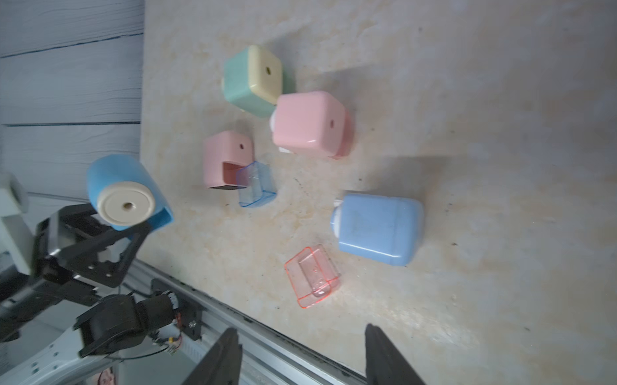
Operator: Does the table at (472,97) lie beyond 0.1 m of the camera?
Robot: yes
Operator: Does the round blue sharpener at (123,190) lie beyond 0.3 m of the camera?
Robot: no
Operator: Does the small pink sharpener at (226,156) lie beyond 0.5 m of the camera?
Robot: no
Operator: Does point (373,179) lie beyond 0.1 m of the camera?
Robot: yes
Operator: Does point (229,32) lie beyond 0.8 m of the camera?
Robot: no
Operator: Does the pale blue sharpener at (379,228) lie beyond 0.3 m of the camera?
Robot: no
